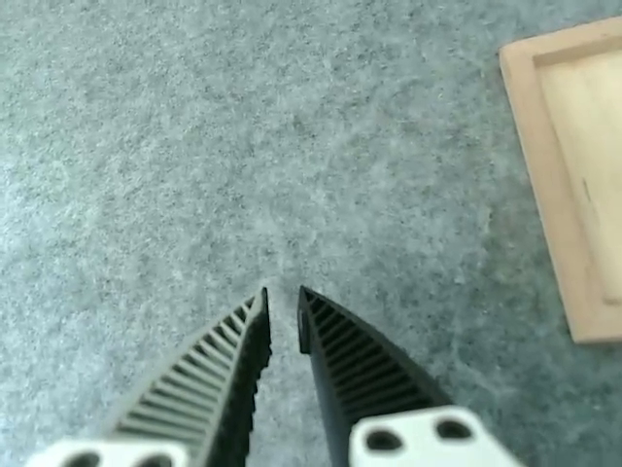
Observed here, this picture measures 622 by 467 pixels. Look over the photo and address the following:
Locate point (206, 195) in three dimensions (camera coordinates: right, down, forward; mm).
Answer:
(-45, -18, 193)

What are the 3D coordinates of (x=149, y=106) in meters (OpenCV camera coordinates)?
(-0.081, -0.065, 0.222)

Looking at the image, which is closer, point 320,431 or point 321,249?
point 320,431

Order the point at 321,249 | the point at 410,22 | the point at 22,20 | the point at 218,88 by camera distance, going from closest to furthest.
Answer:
1. the point at 321,249
2. the point at 410,22
3. the point at 218,88
4. the point at 22,20

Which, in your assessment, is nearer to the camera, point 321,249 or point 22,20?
point 321,249

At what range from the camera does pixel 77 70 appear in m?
0.247

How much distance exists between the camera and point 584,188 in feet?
0.486

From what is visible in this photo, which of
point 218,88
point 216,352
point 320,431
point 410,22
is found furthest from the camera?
point 218,88

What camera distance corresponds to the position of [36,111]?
0.245 meters

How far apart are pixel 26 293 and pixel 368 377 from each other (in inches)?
7.17

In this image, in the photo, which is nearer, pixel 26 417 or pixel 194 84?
pixel 26 417

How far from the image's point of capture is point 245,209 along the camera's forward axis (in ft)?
0.607

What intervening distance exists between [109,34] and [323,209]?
0.175 meters

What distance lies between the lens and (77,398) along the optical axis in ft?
0.584

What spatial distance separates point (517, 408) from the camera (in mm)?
134

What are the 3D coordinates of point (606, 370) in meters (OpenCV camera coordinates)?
(0.089, 0.040, 0.130)

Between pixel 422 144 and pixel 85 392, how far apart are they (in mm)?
167

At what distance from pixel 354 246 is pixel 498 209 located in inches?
2.06

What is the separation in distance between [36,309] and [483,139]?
0.669 feet

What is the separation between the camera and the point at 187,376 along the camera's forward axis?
0.093 m

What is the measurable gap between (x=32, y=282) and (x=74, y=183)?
0.168 feet

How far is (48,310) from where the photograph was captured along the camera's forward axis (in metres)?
0.197

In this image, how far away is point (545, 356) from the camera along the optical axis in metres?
0.136
